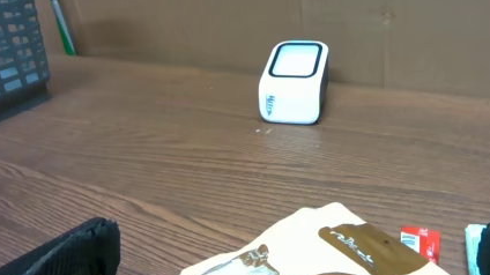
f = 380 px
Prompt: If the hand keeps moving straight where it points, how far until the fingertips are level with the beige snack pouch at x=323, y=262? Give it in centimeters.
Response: Still 13.6 centimeters.

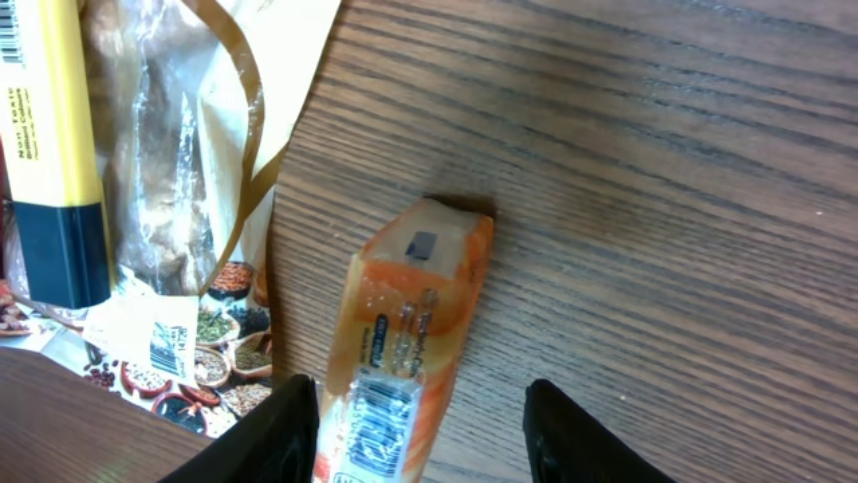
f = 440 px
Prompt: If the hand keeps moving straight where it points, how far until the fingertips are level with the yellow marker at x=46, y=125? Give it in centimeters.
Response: Still 5.5 centimeters.

